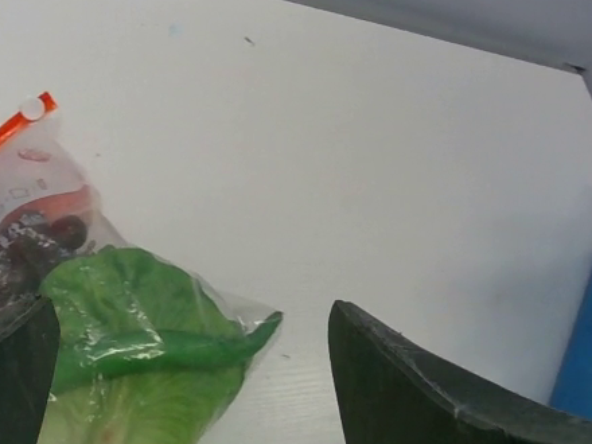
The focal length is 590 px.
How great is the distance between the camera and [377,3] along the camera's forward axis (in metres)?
0.763

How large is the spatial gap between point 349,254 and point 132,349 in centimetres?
28.7

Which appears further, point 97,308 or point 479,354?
point 479,354

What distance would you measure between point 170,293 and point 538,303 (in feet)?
1.533

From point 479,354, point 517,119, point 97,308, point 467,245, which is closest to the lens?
point 97,308

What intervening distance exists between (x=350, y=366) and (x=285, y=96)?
1.645 ft

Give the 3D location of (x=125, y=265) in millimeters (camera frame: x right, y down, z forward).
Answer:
(-97, 25, 320)

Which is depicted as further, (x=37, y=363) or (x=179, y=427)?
(x=179, y=427)

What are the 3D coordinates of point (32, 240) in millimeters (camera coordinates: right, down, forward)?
(-144, 10, 302)

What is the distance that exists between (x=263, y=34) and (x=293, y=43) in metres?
0.037

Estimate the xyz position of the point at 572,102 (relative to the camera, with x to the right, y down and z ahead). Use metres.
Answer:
(0.383, -0.166, 0.891)

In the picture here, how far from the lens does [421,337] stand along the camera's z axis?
0.553m

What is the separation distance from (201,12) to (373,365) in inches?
21.59

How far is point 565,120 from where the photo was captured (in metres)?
0.861

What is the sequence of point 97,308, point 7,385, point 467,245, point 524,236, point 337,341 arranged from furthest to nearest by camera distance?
point 524,236
point 467,245
point 97,308
point 337,341
point 7,385

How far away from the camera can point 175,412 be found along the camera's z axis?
12.25 inches

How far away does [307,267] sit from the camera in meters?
0.520

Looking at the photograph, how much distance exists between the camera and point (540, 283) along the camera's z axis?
67.7cm

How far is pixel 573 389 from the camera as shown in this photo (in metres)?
0.582

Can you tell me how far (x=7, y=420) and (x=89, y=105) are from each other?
40.5 cm

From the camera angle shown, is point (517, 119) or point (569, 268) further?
point (517, 119)

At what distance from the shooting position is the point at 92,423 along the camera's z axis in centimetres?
28.8

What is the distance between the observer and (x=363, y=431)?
0.115 m
